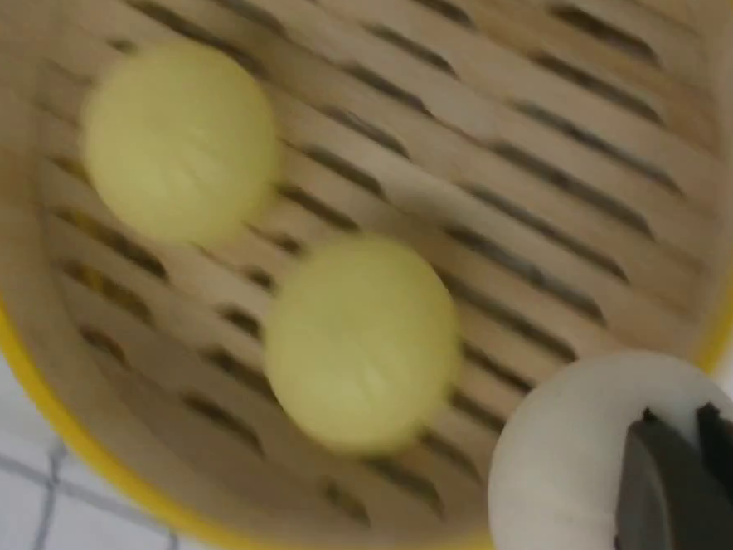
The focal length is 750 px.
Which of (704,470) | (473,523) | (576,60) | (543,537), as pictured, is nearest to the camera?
(704,470)

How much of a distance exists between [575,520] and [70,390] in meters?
0.17

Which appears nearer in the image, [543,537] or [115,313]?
[543,537]

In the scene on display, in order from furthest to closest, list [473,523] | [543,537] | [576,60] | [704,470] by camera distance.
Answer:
[576,60] → [473,523] → [543,537] → [704,470]

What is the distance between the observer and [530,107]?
8.98 inches

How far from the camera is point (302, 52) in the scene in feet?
0.81

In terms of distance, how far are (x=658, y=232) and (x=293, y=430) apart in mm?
121

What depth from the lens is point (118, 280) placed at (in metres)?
0.25

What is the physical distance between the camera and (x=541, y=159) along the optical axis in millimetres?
225

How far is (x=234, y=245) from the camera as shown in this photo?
242 mm

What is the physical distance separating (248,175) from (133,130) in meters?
0.04

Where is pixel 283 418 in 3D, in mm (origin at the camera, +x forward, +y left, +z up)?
(231, 25, -44)

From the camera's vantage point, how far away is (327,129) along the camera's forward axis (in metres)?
0.24

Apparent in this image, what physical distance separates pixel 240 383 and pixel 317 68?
4.10 inches

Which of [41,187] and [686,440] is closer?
[686,440]

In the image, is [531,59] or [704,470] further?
[531,59]

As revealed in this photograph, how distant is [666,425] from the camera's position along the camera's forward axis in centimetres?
10.5

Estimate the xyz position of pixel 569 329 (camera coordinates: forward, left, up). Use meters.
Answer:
(0.214, -0.058, -0.016)

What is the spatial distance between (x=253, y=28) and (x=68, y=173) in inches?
3.04

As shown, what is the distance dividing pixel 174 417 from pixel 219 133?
8.7cm

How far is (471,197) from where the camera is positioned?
0.23 m

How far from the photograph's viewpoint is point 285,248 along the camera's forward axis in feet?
0.80

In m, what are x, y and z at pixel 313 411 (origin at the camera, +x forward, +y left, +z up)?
(0.207, 0.015, -0.038)
